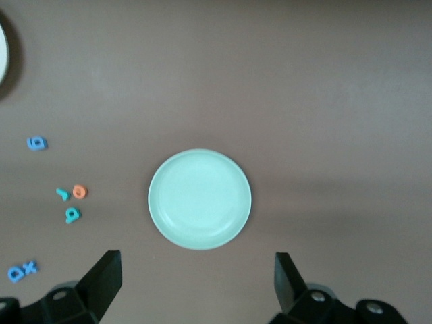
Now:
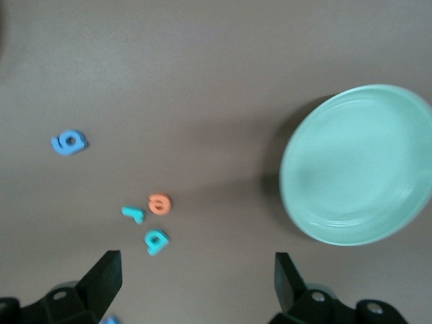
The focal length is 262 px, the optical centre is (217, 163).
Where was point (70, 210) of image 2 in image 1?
[26, 182]
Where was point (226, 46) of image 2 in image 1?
[135, 111]
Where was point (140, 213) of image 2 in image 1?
[66, 194]
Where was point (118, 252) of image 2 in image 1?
on the gripper
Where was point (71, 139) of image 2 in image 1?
[38, 142]
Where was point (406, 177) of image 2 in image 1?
[233, 213]
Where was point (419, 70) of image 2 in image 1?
[247, 149]
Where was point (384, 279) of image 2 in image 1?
[218, 283]
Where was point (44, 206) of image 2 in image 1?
[12, 176]
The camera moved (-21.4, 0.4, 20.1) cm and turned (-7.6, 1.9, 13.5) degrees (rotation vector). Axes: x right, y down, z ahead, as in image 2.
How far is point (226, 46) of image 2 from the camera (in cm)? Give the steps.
Same point in image 1: (135, 111)
Lens distortion: small
With the camera's turn undone = (135, 111) rotated by (7.6, -1.9, -13.5) degrees = (108, 96)
Parallax in x = 108 − 226 = -118 px
Pixels from centre = 108 − 217 = -109 px
Depth = (focal length × move right − pixels from centre × move ahead) ÷ parallax = (262 × (-21.4) − (-109) × 20.1) ÷ (-118) = (-5606.8 − (-2190.9)) ÷ (-118) = -3415.9 ÷ (-118) = 28.9 cm
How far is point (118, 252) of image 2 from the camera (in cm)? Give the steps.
Same point in image 1: it moves with the camera, so can't triangulate
Depth ≈ 14.9 cm
